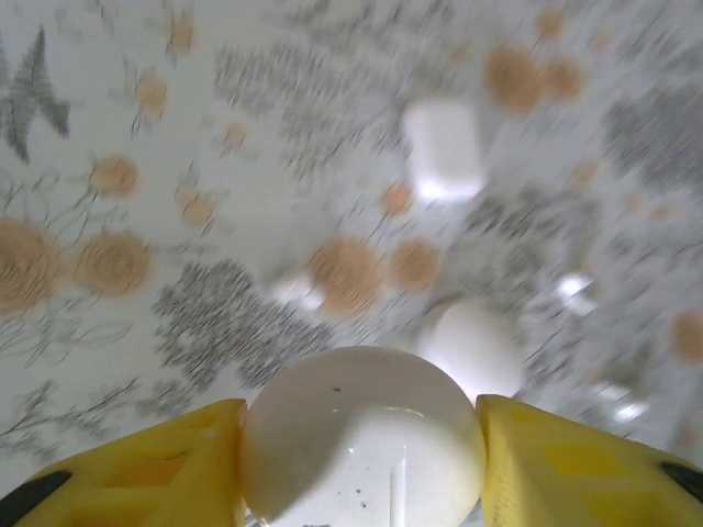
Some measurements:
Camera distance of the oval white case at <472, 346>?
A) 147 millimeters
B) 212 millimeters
B) 212 millimeters
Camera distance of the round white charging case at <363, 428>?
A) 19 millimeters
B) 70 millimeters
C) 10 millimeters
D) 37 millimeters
B) 70 millimeters
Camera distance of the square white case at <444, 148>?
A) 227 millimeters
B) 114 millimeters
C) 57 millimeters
A) 227 millimeters
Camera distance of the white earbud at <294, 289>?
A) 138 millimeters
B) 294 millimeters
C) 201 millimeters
C) 201 millimeters
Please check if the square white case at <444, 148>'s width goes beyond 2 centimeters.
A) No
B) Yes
B) Yes
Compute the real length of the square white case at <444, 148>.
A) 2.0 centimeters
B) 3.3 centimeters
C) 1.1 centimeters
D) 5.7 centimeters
D) 5.7 centimeters
